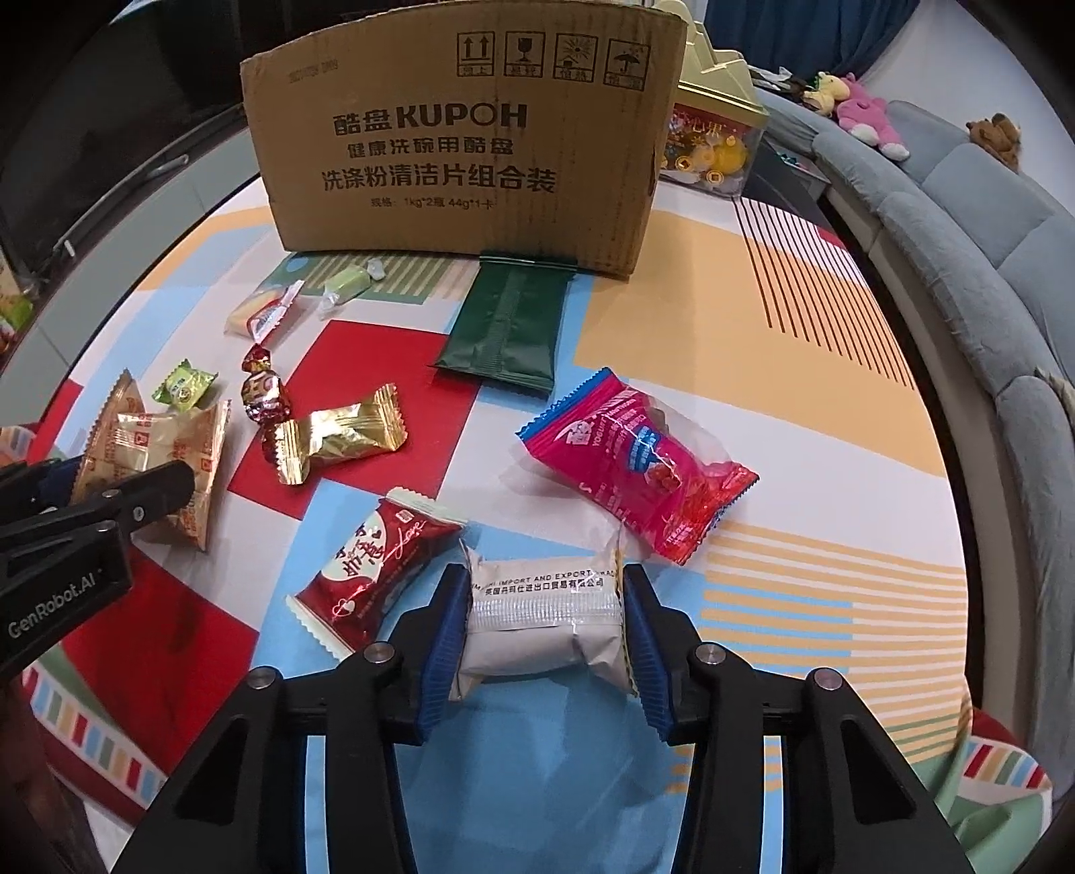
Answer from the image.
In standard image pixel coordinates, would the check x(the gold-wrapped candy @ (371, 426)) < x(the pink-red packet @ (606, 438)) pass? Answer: yes
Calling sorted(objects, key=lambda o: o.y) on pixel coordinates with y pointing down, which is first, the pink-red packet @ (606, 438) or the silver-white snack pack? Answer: the pink-red packet
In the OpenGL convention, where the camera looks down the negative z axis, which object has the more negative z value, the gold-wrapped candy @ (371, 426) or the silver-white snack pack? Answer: the gold-wrapped candy
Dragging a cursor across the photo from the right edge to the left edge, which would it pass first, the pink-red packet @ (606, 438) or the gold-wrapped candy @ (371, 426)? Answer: the pink-red packet
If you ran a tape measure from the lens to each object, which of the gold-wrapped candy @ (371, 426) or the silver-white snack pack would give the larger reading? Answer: the gold-wrapped candy
